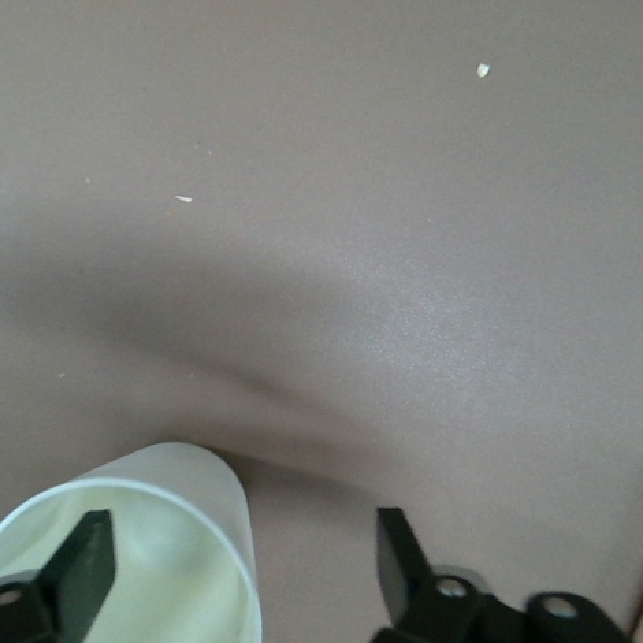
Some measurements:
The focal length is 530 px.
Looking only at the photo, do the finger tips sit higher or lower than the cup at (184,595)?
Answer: higher
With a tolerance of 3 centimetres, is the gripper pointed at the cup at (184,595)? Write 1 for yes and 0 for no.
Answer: 0
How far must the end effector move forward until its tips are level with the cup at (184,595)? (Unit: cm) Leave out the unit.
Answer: 3.1
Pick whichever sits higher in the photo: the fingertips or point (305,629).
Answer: the fingertips
